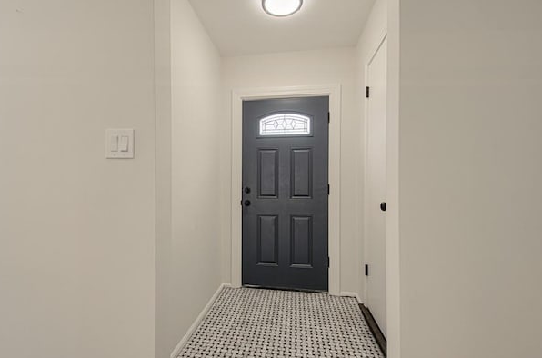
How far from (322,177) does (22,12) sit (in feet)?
7.38

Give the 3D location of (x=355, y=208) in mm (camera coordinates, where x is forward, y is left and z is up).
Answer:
(2441, -798, -280)

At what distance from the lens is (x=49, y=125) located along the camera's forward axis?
0.98 m

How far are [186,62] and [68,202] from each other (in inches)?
49.1

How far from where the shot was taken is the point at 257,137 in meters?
2.60

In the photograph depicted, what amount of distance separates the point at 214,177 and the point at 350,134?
1378 millimetres

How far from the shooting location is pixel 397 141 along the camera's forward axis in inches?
39.0

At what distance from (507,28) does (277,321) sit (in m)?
2.13

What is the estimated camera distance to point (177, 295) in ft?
5.35

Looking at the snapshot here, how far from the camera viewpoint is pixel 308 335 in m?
1.80

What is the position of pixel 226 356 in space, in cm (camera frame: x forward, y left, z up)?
(158, 28, -111)

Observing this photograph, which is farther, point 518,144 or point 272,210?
point 272,210

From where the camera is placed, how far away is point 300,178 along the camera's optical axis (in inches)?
101

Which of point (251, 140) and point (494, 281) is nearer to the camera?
point (494, 281)

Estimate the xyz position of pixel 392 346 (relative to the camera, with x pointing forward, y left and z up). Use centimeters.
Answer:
(106, -50, -69)

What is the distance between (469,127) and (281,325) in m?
1.74

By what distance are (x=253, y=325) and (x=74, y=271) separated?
135 centimetres

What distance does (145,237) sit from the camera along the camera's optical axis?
0.95 metres

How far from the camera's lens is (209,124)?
2278 millimetres

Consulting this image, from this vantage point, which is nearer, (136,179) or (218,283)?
(136,179)

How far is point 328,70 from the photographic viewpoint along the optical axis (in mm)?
2473
